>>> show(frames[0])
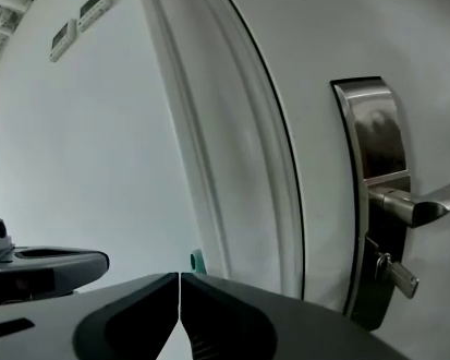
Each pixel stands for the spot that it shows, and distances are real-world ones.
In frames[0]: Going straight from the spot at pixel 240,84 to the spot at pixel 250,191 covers 11.4cm.
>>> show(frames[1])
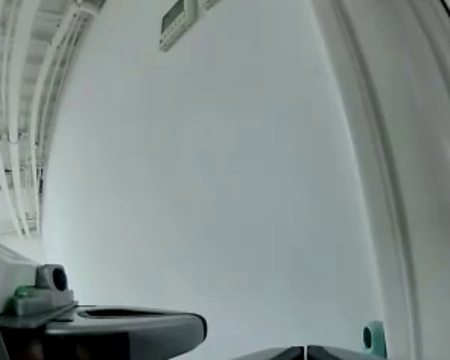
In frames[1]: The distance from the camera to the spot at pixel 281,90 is 23.4cm.
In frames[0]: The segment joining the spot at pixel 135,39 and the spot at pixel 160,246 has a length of 31.4cm.
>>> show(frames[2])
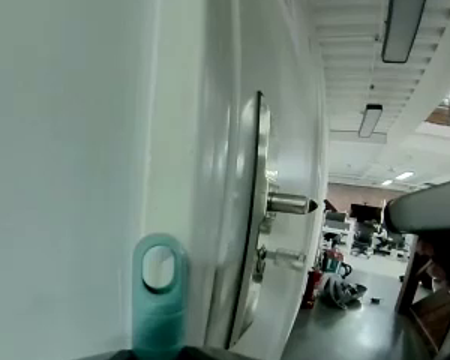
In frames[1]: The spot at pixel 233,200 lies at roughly 27.8cm from the camera.
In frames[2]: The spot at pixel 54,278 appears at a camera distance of 7.2cm.
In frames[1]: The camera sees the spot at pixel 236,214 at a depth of 27.4cm.
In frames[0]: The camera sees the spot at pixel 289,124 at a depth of 17.1cm.
